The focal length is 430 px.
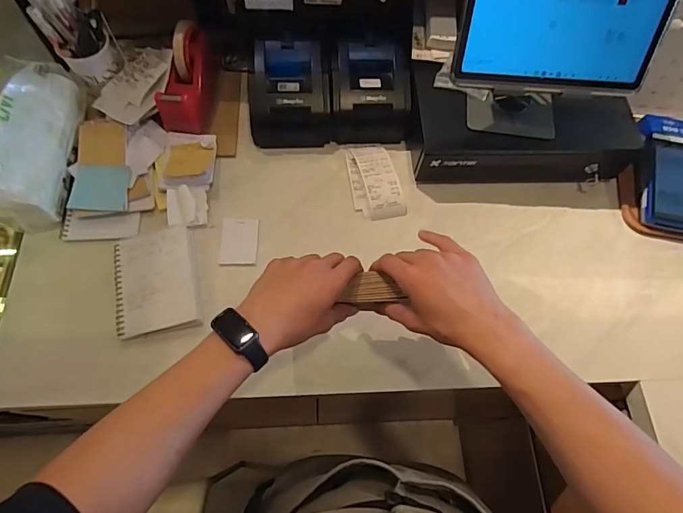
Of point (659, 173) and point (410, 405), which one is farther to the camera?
point (410, 405)

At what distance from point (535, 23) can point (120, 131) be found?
61.1 centimetres

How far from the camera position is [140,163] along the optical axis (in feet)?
2.19

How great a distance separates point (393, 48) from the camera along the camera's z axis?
26.93 inches

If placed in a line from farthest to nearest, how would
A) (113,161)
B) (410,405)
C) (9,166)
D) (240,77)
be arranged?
(410,405), (240,77), (113,161), (9,166)

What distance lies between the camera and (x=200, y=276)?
1.991 feet

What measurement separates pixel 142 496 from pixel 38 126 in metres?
0.53

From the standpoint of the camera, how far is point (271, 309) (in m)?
0.41

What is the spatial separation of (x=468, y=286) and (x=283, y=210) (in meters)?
0.35

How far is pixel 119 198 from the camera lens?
638mm

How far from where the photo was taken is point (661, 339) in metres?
0.62

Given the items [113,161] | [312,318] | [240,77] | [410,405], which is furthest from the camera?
[410,405]

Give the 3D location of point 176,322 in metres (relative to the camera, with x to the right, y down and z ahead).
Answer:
(-0.223, 0.090, 0.582)

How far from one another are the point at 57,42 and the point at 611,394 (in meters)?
0.97

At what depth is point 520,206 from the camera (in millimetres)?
703

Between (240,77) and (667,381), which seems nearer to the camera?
(667,381)

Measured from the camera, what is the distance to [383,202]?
0.66 metres

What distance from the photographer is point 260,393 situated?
0.56 m

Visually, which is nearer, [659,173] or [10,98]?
[10,98]

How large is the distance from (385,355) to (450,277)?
0.22 meters

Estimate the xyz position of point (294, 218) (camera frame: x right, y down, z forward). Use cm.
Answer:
(-7.3, -5.9, 66.8)

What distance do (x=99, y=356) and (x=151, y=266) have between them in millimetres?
134

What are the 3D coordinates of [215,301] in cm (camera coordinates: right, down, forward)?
(-17.6, 6.3, 60.3)
